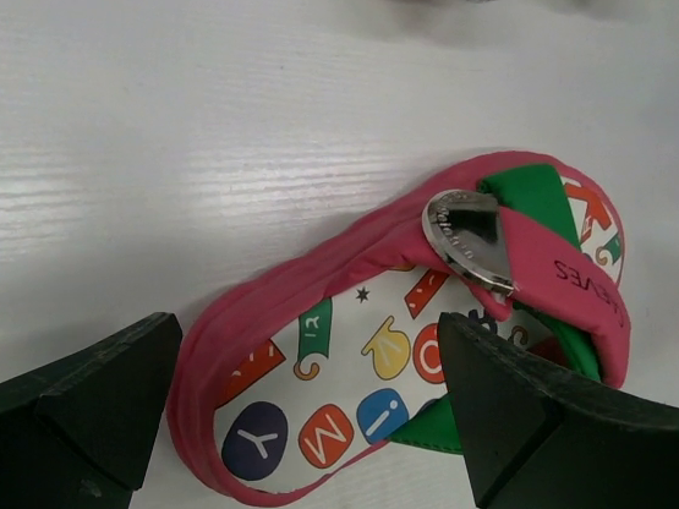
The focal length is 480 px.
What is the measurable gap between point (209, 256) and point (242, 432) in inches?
2.79

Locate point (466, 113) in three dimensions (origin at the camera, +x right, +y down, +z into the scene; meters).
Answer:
(0.068, -0.075, 0.260)

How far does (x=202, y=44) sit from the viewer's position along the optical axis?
0.19 m

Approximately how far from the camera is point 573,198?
25.1 centimetres

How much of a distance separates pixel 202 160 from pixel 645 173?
1.022 feet

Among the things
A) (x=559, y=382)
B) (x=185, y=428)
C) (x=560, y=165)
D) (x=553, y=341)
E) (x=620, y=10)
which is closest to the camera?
(x=559, y=382)

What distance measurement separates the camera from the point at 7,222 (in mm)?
159

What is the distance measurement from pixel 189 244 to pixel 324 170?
0.228 feet

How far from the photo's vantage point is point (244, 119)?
0.20m

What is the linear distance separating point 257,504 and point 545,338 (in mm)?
153

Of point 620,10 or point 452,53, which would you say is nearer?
point 452,53

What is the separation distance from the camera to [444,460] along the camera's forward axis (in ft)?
0.84

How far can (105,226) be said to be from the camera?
174 millimetres

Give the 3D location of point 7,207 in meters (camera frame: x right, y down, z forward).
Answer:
(-0.113, -0.016, 0.159)

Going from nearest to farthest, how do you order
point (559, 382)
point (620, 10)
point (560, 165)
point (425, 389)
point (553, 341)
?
point (559, 382) < point (425, 389) < point (553, 341) < point (560, 165) < point (620, 10)

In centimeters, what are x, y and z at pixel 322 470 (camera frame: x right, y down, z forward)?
(-0.6, 8.1, 17.7)

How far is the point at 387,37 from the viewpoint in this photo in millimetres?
235

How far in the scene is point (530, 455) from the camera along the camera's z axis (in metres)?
0.09

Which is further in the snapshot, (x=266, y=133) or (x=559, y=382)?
(x=266, y=133)

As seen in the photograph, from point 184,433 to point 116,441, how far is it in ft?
0.21

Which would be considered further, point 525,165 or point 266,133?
point 525,165

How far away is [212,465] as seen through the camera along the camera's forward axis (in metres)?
0.16

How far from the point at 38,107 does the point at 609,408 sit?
0.19m
